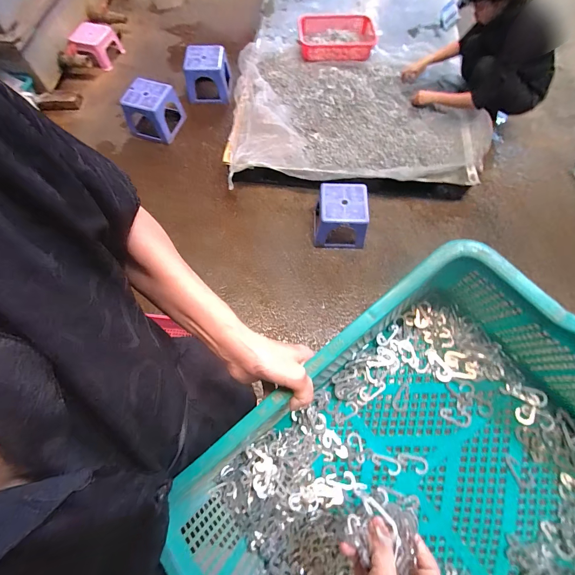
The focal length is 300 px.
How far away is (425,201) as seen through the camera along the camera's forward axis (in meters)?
1.71

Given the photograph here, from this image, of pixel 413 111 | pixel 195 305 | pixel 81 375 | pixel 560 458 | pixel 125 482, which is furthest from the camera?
pixel 413 111

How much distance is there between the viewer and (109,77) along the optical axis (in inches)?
80.70

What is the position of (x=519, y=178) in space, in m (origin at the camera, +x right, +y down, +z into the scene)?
(1.321, -0.620, 1.729)

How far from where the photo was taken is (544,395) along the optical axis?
37.6cm

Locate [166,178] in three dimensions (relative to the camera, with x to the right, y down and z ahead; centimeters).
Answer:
(-70.0, -62.8, 175.3)

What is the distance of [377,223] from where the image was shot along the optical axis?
65.33 inches

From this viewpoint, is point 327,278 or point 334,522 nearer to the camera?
point 334,522

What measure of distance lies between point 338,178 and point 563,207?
1.30 m

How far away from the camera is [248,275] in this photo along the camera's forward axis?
1485mm

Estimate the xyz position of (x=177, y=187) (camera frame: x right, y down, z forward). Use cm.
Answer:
(-62.0, -56.5, 171.3)

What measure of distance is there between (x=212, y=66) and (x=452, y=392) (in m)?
2.07

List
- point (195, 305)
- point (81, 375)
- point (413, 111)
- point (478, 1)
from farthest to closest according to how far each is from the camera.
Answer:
1. point (413, 111)
2. point (478, 1)
3. point (195, 305)
4. point (81, 375)

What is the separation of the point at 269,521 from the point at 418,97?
80.32 inches

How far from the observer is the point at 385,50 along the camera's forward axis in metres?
2.03

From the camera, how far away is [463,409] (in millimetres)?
389

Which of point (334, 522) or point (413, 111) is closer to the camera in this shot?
point (334, 522)

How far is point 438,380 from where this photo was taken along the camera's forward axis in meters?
0.40

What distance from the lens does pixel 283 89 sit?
5.850ft

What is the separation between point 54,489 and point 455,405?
0.41 m

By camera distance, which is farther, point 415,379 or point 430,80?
point 430,80

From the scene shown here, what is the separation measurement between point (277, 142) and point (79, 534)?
1693 millimetres

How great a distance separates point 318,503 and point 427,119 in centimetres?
194.4
